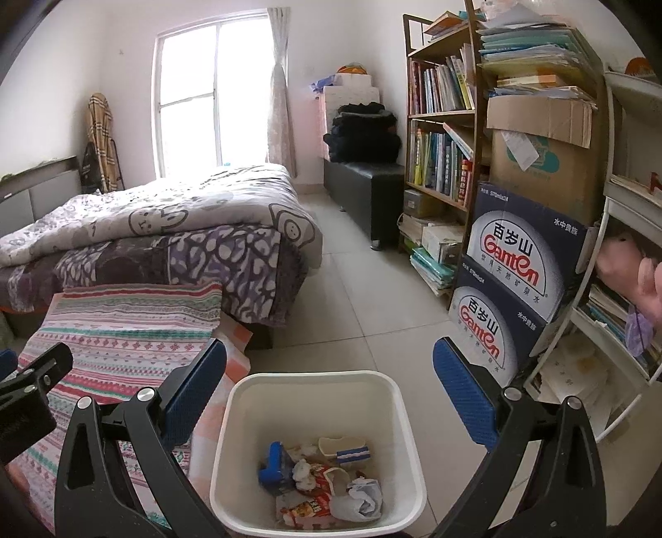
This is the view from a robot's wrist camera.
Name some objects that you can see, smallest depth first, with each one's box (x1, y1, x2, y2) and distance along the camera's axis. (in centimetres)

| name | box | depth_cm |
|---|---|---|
| white trash bin | [210, 371, 427, 538] | 34.7 |
| blue cardboard box | [468, 183, 598, 322] | 42.5 |
| brown cardboard box | [421, 223, 465, 266] | 80.4 |
| brown cardboard box | [403, 189, 444, 219] | 101.7 |
| black leather bench | [324, 159, 405, 250] | 112.3 |
| black folded clothes | [324, 102, 401, 163] | 154.7 |
| grey curtain | [267, 7, 297, 177] | 215.3 |

